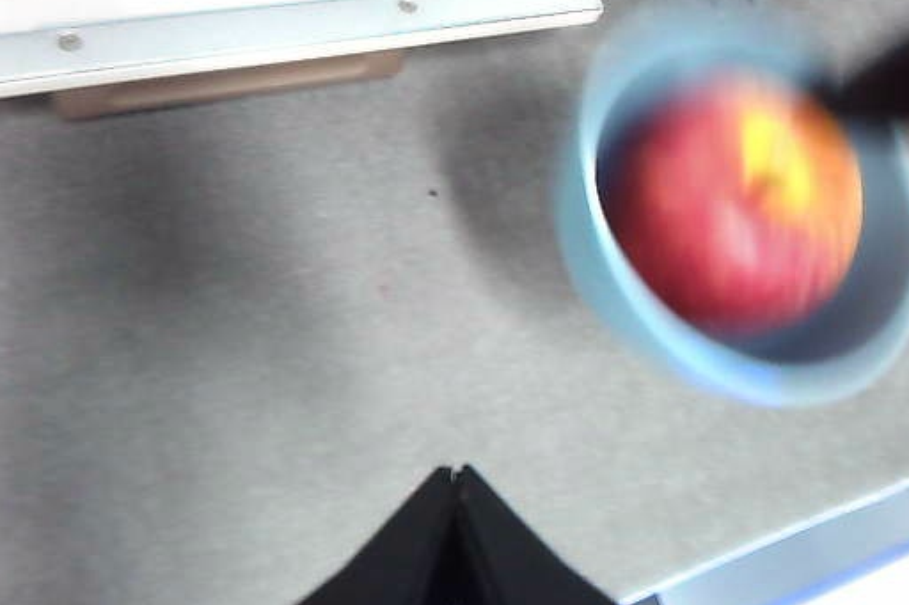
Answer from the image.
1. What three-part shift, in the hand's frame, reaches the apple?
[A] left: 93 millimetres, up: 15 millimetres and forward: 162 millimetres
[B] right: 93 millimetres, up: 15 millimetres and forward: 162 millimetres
B
